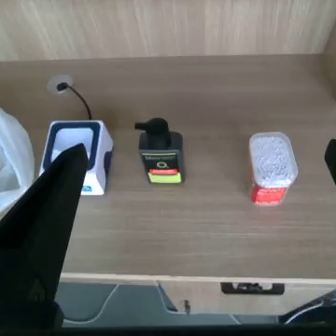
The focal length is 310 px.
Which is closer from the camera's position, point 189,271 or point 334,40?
point 189,271

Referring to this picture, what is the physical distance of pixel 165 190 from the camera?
0.512 m

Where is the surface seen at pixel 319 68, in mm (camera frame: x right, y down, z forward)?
(325, -213, 637)

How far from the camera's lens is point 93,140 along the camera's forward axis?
491mm

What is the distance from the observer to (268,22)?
0.596 meters

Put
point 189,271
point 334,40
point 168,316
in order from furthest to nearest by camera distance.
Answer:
point 168,316
point 334,40
point 189,271

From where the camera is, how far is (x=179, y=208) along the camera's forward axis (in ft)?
1.620

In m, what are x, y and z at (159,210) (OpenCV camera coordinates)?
(-0.012, 0.068, 0.495)

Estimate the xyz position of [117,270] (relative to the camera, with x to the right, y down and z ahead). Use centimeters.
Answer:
(-7.3, 14.9, 45.1)

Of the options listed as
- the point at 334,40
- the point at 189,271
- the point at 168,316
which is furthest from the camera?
the point at 168,316

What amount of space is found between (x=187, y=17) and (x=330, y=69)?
0.308 meters

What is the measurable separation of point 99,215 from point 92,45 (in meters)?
0.389

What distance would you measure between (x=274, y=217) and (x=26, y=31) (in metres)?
0.616

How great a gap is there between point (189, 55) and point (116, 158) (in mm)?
299

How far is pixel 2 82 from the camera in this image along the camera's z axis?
69.4 cm

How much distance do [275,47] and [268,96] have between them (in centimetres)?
12.4

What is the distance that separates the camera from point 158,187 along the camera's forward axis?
516 millimetres

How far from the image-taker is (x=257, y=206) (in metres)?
0.483

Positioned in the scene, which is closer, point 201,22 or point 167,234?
point 167,234

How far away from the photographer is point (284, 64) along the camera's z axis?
0.651 meters

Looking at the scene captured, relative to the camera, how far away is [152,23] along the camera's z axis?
61.6 cm

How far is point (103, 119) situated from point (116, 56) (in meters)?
0.177

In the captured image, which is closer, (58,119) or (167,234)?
(167,234)
